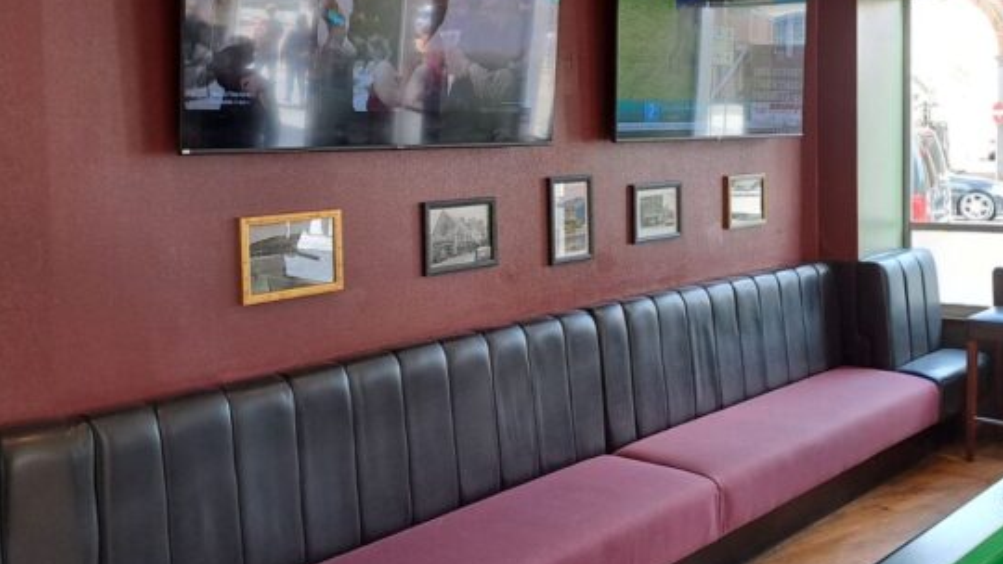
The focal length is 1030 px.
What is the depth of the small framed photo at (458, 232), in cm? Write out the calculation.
Edge pixels: (458, 199), (458, 271)
Real size ≈ 25.4 cm
Size in pixels = 271 - 199 = 72 px
Distance = focal length * real size / size in pixels = 1030 * 25.4 / 72 = 363.4 cm
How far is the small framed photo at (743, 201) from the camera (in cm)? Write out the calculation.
Edge pixels: (744, 174), (744, 228)
Real size ≈ 26.8 cm
Size in pixels = 228 - 174 = 54 px
Distance = focal length * real size / size in pixels = 1030 * 26.8 / 54 = 511.2 cm
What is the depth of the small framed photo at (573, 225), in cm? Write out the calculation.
Edge pixels: (569, 177), (571, 262)
Real size ≈ 33.7 cm
Size in pixels = sqrt((571 - 569)^2 + (262 - 177)^2) = 85 px
Distance = focal length * real size / size in pixels = 1030 * 33.7 / 85 = 408.4 cm
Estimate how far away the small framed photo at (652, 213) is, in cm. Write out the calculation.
Edge pixels: (656, 184), (656, 241)
Real size ≈ 25.0 cm
Size in pixels = 241 - 184 = 57 px
Distance = focal length * real size / size in pixels = 1030 * 25.0 / 57 = 451.8 cm
